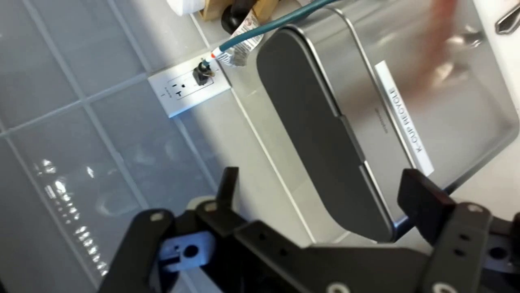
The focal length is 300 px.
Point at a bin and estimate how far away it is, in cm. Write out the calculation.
Pixel: (313, 134)
Endpoints: (298, 154), (494, 56)
Size in the image = sqrt((494 - 298)^2 + (154 - 56)^2) = 219 px
Actual size ≈ 24.7 cm
Distance from the camera = focal length * actual size / size in the image = 300 * 24.7 / 219 = 33.8 cm
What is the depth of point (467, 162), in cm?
31.6
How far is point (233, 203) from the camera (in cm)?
13.2
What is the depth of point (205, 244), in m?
0.113
